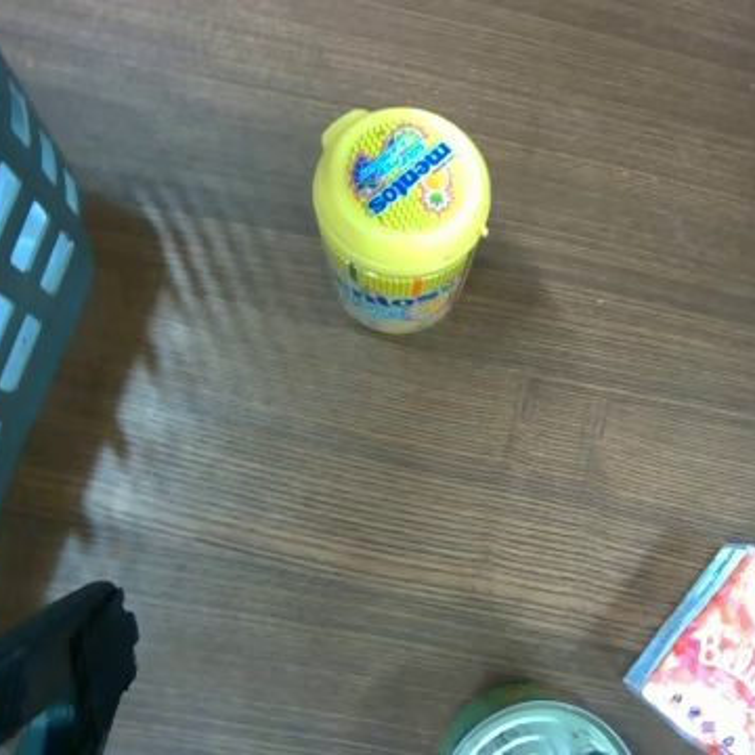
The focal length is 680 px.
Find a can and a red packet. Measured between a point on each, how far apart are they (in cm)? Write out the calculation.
Can: at (403, 177), depth ≈ 21.1 cm
Red packet: at (720, 672), depth ≈ 25.4 cm
Offset across the image ≈ 20.7 cm
Depth offset = 25.4 - 21.1 = 4.3 cm
Straight-line distance = √(offset across the image² + depth offset²) = √(20.7² + 4.3²) = 21.1 cm
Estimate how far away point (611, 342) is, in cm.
30.8
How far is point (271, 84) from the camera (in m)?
0.315
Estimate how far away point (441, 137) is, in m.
0.216
